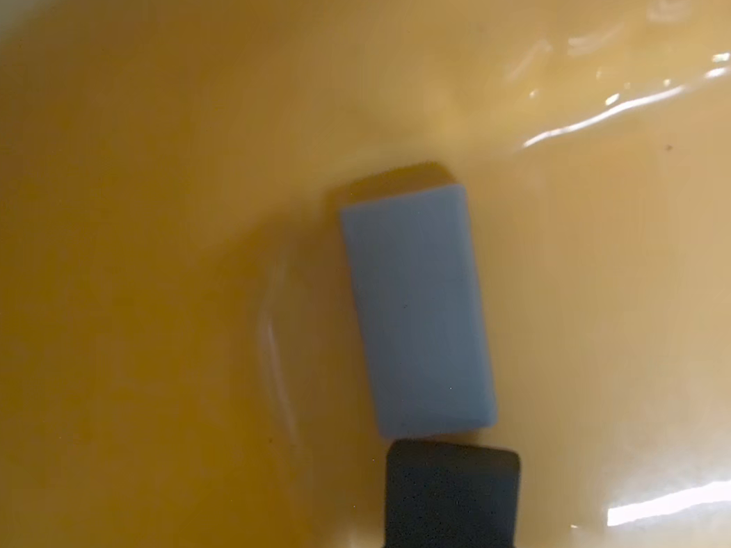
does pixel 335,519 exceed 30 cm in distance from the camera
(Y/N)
N.

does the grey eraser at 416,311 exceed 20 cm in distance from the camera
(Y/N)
N.

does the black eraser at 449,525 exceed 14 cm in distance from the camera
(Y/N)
N.

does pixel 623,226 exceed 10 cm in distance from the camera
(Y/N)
N.

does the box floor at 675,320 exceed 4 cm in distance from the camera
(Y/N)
Y.

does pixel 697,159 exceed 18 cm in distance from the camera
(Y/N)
N.

